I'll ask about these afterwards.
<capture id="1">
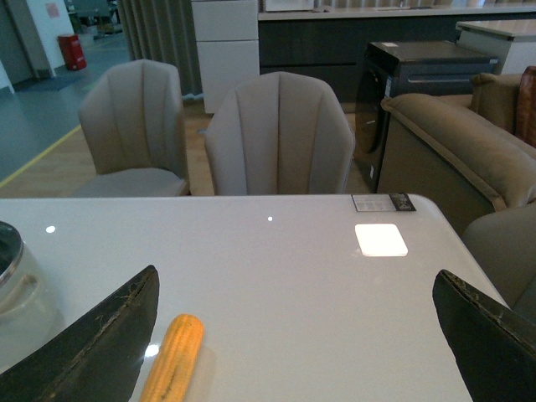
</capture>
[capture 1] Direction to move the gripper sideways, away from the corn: right.
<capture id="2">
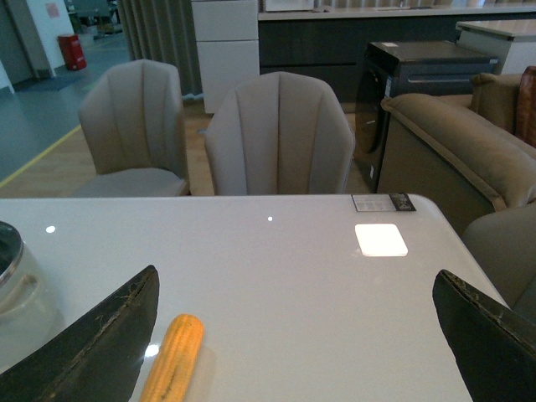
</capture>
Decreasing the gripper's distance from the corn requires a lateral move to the left.
